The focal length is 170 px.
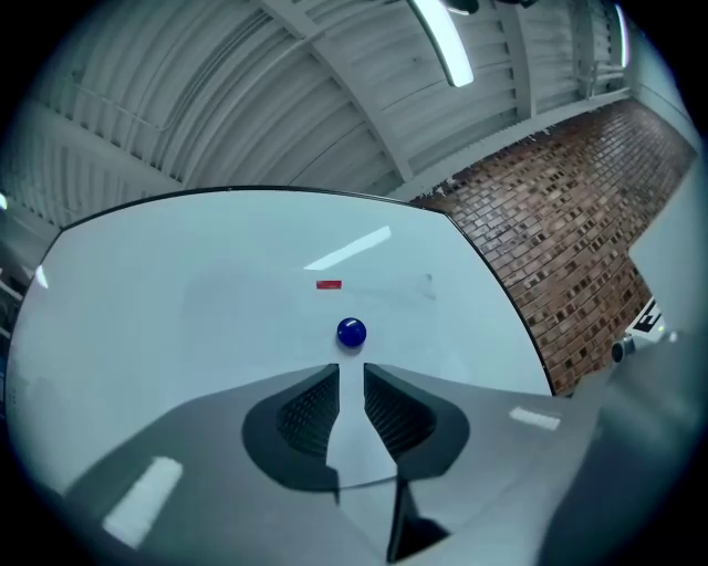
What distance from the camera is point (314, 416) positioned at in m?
0.071

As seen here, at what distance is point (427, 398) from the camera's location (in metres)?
0.060

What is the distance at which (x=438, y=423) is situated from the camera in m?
0.046

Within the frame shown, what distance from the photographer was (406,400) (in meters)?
0.065

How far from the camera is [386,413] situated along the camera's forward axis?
0.254ft
